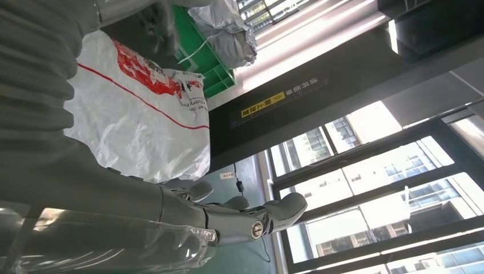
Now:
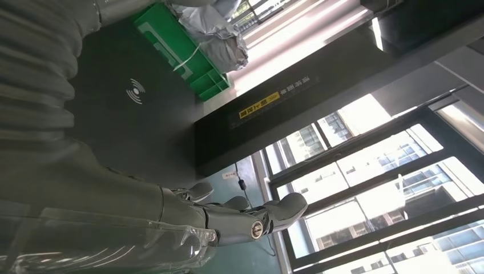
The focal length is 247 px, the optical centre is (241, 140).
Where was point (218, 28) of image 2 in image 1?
[227, 22]
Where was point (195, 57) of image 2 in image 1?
[202, 52]
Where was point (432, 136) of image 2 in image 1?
[443, 149]
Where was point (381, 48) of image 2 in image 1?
[396, 51]
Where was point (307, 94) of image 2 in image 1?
[314, 96]
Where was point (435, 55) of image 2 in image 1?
[455, 63]
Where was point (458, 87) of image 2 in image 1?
[474, 101]
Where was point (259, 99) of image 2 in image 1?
[264, 98]
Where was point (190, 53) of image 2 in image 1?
[197, 47]
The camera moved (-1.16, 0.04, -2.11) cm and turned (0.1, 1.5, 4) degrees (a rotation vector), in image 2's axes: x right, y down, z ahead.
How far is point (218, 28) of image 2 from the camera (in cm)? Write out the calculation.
In image 1: (227, 22)
Lens distortion: small
With the camera's turn undone = (227, 22) rotated by (-0.1, -1.5, -4) degrees = (212, 24)
Shift in x = 212 - 218 = -6 px, too small to triangulate
Depth by eye ~ 63.2 cm
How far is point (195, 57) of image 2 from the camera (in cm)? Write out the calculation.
In image 1: (202, 52)
Lens distortion: small
With the camera's turn undone = (202, 52) rotated by (-0.1, -1.5, -4) degrees = (189, 55)
Shift in x = 189 - 195 = -6 px, too small to triangulate
Depth by eye ~ 68.7 cm
